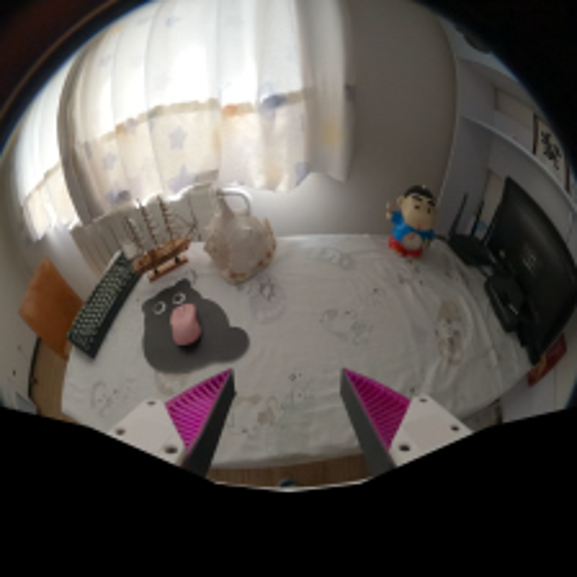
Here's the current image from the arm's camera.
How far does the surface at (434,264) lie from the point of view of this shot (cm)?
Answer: The depth is 64.0 cm.
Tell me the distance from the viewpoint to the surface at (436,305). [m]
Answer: Depth: 0.530 m.
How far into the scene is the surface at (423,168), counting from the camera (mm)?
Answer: The surface at (423,168) sits about 736 mm away.
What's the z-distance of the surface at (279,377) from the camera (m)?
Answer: Close to 0.419 m.
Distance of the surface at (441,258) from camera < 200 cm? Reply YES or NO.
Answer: YES
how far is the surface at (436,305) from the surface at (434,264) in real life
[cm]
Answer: approx 18.5 cm
